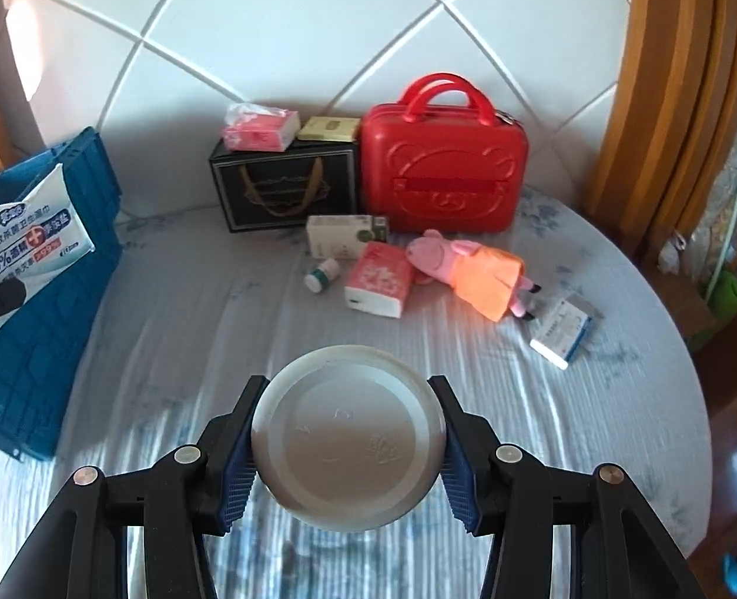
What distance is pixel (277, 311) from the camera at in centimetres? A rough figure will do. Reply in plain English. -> Roughly 58 centimetres.
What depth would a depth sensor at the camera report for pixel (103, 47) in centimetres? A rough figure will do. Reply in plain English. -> Somewhere near 45 centimetres.
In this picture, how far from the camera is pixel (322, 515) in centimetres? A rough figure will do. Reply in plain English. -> It's 8 centimetres away.
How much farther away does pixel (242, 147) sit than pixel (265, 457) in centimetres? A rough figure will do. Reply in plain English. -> That's about 50 centimetres.
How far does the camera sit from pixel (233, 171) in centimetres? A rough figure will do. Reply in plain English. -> Estimated at 61 centimetres.
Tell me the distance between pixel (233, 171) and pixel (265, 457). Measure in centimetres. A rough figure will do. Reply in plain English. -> It comes to 64 centimetres.
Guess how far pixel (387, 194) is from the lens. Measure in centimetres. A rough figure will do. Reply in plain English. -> Roughly 62 centimetres.
